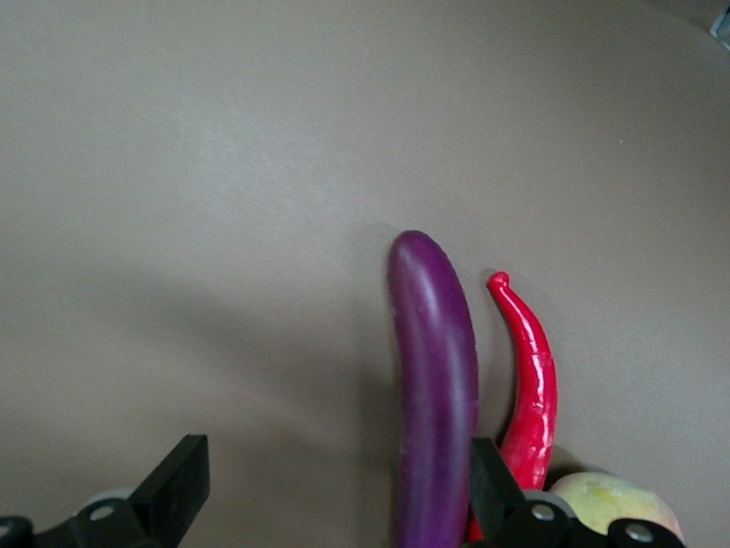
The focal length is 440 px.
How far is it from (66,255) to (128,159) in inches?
2.30

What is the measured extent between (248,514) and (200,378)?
81 mm

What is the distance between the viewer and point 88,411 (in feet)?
0.75

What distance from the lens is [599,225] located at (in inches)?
10.44

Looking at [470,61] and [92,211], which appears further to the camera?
[470,61]

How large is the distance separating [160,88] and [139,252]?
0.09 m

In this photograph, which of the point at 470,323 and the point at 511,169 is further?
the point at 511,169

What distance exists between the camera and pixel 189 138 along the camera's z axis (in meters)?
0.23

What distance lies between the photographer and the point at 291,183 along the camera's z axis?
0.788 feet

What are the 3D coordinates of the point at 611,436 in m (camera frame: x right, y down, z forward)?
(0.152, 0.099, 0.274)

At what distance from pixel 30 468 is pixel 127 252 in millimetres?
120

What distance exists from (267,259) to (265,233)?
0.047 ft

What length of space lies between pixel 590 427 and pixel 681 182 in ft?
0.53

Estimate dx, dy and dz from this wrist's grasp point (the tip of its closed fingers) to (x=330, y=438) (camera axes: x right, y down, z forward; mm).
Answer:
(-11, 28, 85)

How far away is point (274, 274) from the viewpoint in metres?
0.24

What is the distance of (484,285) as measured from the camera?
25.8cm

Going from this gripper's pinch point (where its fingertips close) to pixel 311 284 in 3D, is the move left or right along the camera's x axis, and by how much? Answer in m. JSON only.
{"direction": "left", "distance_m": 0.021}

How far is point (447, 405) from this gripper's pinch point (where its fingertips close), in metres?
0.08

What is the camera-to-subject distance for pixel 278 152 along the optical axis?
9.38 inches

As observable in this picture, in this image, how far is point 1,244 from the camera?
0.22 metres

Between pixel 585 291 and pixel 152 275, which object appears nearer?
pixel 152 275

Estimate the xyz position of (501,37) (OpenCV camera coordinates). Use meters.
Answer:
(0.076, -0.138, 0.250)

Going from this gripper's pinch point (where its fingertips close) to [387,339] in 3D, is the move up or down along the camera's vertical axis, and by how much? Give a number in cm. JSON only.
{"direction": "up", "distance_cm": 2.8}

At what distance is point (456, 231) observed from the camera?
0.25m

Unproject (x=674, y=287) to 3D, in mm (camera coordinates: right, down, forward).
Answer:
(192, 5, 274)
